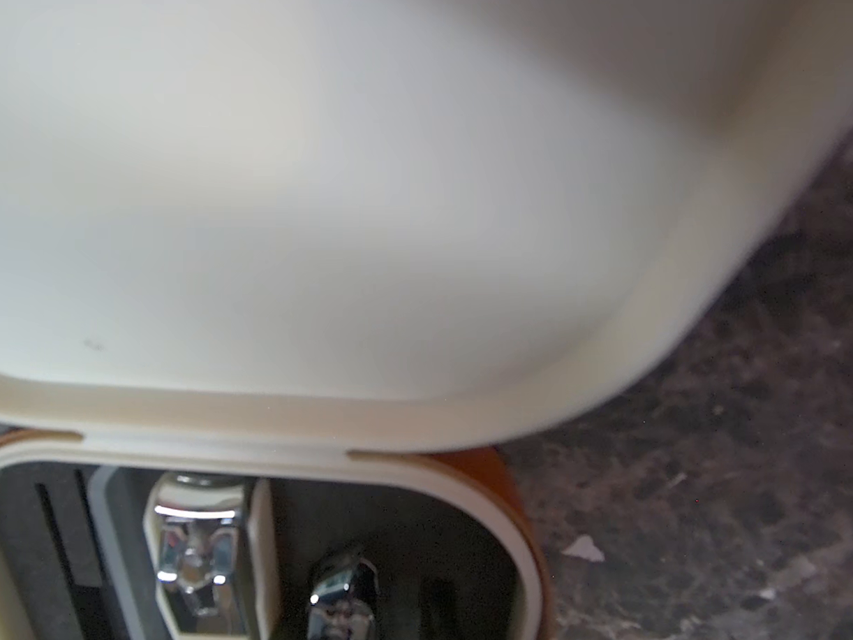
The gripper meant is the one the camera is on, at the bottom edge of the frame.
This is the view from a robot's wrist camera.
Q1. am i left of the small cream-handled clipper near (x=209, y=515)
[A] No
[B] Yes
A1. [A]

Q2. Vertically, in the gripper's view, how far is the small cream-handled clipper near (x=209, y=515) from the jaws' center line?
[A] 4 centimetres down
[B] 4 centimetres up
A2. [B]

